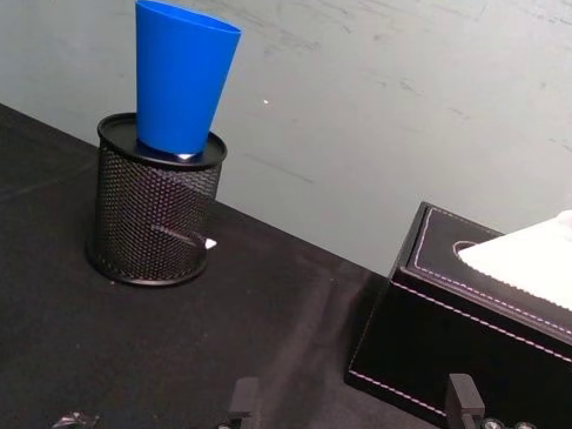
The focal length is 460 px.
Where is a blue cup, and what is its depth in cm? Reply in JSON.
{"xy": [186, 47], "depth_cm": 26.2}
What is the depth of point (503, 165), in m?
0.622
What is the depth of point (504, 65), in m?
0.576
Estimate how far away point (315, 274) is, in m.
0.411
